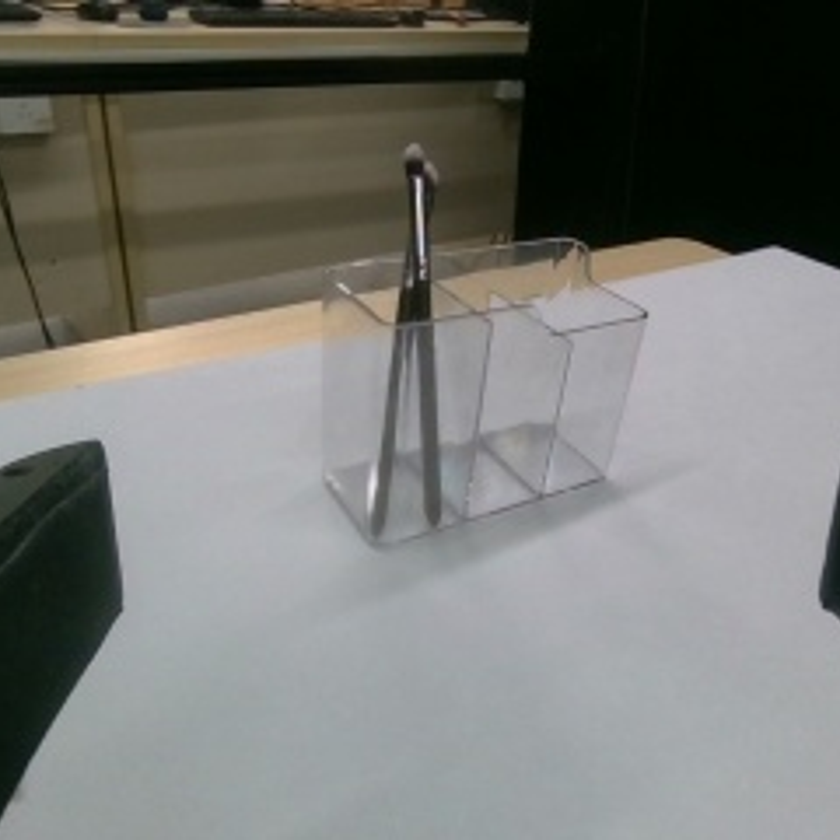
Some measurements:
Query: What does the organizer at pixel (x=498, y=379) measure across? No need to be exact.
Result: Approximately 13 centimeters.
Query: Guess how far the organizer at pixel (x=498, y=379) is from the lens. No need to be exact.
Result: Maybe 29 centimeters.
